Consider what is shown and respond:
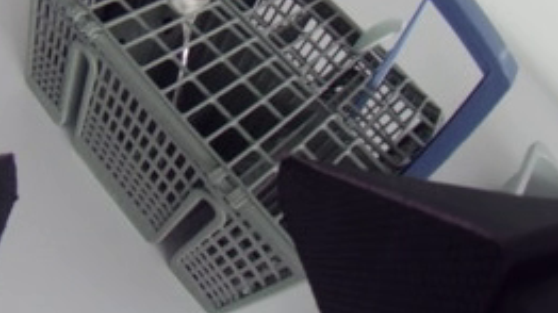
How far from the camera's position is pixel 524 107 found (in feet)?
1.947

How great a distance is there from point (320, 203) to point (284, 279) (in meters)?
0.132

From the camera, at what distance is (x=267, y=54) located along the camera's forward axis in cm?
24.6

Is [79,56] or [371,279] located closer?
[371,279]

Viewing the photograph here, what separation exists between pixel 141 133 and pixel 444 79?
0.401 metres

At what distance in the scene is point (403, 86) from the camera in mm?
282

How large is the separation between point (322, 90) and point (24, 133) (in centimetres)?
19.1

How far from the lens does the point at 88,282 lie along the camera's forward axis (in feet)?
0.872

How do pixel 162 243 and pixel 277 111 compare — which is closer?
pixel 277 111

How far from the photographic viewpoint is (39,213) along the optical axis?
268 mm

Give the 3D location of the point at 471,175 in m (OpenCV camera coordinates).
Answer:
(0.199, 0.028, 0.472)

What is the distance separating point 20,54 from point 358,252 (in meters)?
0.312

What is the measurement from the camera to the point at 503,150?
52.2 cm

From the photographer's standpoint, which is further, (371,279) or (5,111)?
(5,111)

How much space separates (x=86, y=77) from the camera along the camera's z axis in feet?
0.820

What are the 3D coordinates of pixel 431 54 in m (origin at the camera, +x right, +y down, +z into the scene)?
(0.183, -0.110, 0.546)

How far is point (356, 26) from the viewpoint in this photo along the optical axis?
0.292 meters

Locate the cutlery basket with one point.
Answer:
(216, 109)
